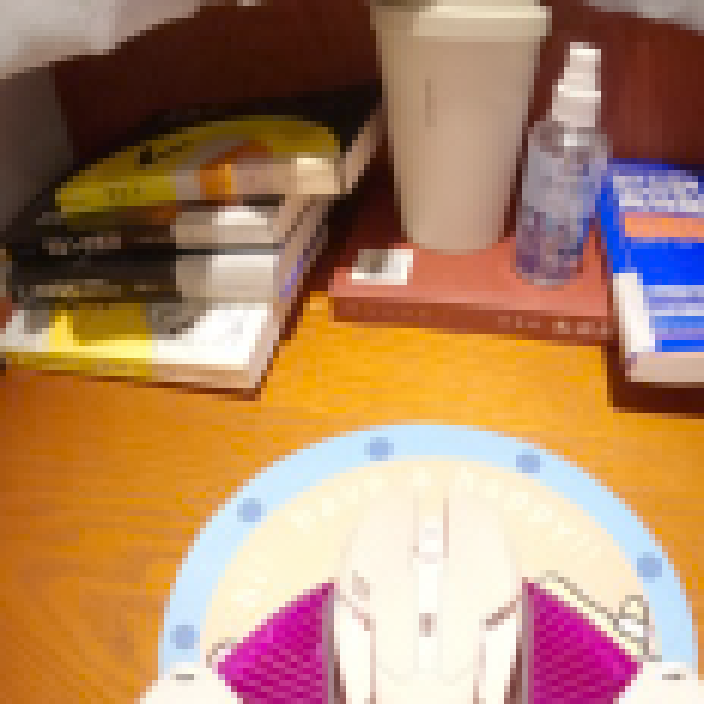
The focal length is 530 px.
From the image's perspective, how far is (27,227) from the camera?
0.325 meters

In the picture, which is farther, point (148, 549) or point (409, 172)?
point (409, 172)

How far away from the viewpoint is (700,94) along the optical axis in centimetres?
29.4

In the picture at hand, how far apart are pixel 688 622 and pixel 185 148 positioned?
0.379 m

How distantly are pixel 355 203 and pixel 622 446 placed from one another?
10.30 inches

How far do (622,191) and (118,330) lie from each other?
1.103 feet

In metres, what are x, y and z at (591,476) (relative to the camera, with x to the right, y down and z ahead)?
(0.112, 0.058, 0.226)

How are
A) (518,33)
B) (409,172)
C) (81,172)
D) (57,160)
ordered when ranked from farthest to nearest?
(57,160) → (81,172) → (409,172) → (518,33)

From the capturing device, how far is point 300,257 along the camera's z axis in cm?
31.1

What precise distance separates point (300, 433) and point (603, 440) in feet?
0.498

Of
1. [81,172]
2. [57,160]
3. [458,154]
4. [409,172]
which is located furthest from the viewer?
[57,160]

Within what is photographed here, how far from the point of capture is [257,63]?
0.367 metres

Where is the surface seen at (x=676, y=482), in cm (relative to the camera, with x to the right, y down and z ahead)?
(15.5, 6.2, 21.6)

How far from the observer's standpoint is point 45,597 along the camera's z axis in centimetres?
20.7

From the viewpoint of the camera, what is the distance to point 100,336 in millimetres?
297

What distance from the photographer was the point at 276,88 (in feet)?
1.243

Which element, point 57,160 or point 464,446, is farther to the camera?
point 57,160

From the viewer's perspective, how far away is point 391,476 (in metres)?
0.239

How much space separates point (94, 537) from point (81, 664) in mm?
66

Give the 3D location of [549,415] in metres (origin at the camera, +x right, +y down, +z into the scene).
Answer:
(0.099, 0.032, 0.254)

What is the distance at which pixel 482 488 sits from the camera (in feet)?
0.750

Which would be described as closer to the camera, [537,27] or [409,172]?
[537,27]

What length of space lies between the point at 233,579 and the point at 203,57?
378 millimetres
